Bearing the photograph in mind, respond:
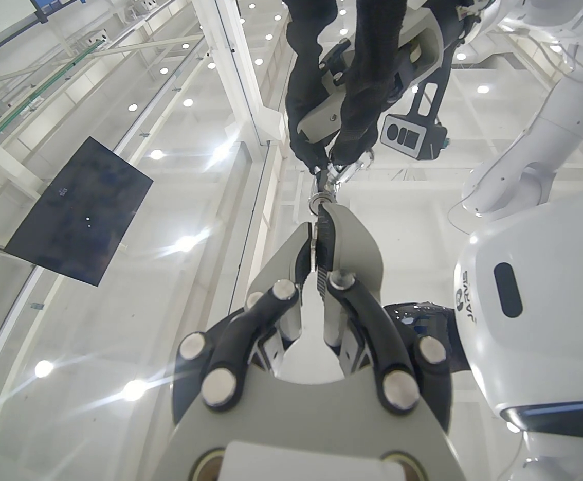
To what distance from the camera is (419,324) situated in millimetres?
593

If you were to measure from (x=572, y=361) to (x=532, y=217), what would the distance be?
171mm

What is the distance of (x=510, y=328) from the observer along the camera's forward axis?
27.5 cm

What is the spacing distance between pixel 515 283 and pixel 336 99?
310 millimetres

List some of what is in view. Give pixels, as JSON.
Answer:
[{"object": "round white ceiling lamps", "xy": [156, 154]}]

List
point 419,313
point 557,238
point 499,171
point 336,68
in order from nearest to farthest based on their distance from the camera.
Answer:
point 336,68
point 557,238
point 499,171
point 419,313

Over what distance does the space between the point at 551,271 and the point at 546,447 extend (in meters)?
0.215

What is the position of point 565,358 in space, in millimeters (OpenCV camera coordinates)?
(276, 121, 223)

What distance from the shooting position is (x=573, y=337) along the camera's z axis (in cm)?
22.0

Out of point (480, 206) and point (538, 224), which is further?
point (480, 206)

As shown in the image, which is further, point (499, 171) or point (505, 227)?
point (499, 171)

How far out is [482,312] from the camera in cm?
30.9

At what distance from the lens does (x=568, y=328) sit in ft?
0.740

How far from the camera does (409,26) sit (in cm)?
14.4

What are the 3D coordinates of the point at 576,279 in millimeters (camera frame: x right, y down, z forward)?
(297, 43, 228)

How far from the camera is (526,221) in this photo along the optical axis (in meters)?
0.295

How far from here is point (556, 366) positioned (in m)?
0.229

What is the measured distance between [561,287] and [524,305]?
0.141 ft
